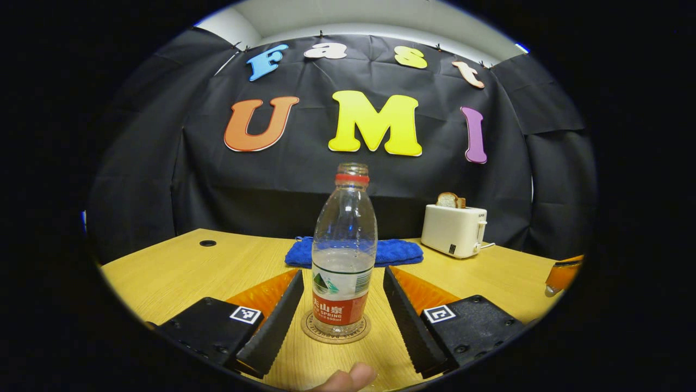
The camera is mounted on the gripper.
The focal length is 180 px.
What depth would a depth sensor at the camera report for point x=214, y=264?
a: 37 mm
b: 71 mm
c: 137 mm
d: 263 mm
d: 263 mm
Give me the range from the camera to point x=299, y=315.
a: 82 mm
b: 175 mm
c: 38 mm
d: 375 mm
b: 175 mm
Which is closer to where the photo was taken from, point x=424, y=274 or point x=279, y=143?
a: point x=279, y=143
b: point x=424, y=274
b: point x=424, y=274
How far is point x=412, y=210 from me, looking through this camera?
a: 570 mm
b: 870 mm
a: 570 mm
